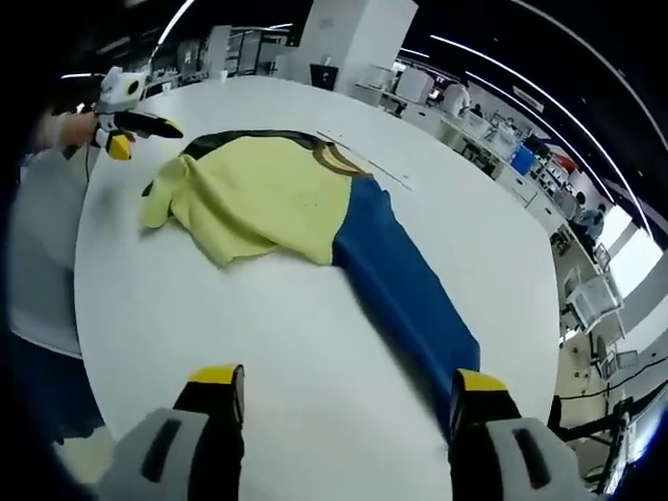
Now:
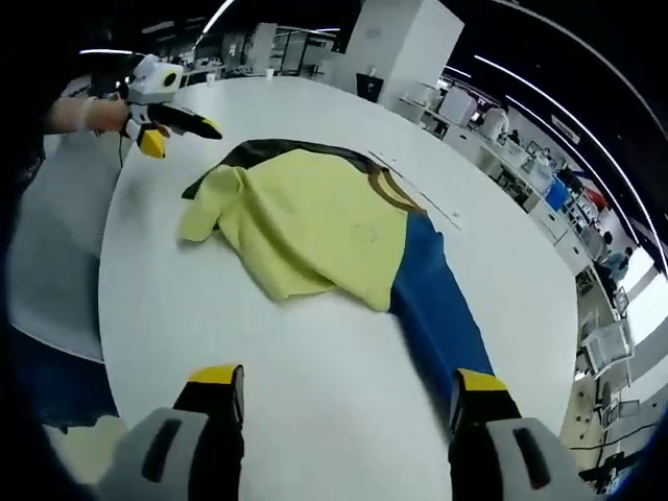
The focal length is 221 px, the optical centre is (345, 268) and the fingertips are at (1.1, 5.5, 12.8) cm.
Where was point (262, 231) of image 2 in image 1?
[209, 208]
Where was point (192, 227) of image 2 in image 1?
[150, 215]
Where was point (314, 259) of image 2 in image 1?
[258, 225]
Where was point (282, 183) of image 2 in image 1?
[228, 166]
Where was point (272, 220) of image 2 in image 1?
[218, 198]
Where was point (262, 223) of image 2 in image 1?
[209, 202]
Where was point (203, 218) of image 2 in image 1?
[157, 205]
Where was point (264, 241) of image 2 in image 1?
[211, 216]
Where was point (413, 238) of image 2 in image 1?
[357, 198]
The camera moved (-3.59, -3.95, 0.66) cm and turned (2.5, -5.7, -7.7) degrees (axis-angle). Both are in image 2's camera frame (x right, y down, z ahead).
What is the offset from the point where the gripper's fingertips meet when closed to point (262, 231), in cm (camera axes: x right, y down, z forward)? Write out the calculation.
In image 1: (209, 208)
Lens distortion: too large to triangulate
Depth: about 22.2 cm
Right of the camera: about -8.8 cm
Down from the camera: about -3.9 cm
Offset = (right, down, depth) - fingertips = (-8.8, -3.9, 22.2) - (1.1, 5.5, 12.8) = (-9.9, -9.4, 9.4) cm
Would the fingertips close on that exact spot? no
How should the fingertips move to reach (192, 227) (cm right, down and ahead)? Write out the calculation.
In image 1: (150, 215)
Lens distortion: too large to triangulate
Depth: about 20.2 cm
Right of the camera: about -17.2 cm
Down from the camera: about -4.6 cm
Offset = (right, down, depth) - fingertips = (-17.2, -4.6, 20.2) - (1.1, 5.5, 12.8) = (-18.3, -10.1, 7.4) cm
Would the fingertips close on that exact spot? no
